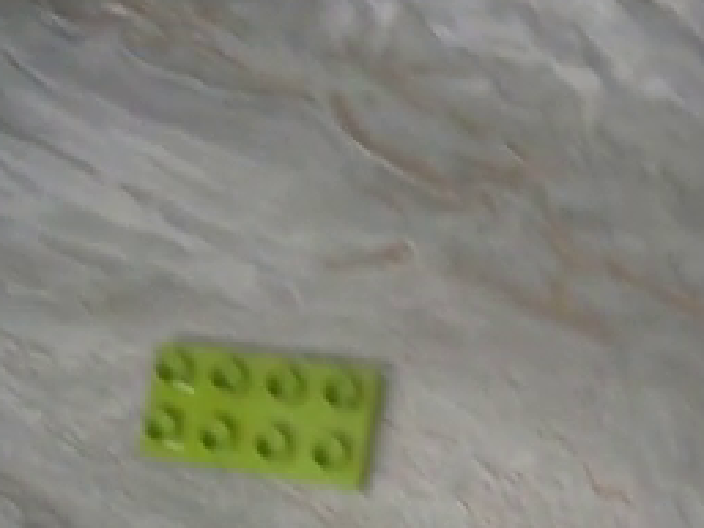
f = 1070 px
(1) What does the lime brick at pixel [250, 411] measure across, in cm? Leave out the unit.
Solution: 3.1
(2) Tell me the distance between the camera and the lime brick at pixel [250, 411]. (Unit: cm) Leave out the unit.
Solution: 28.4
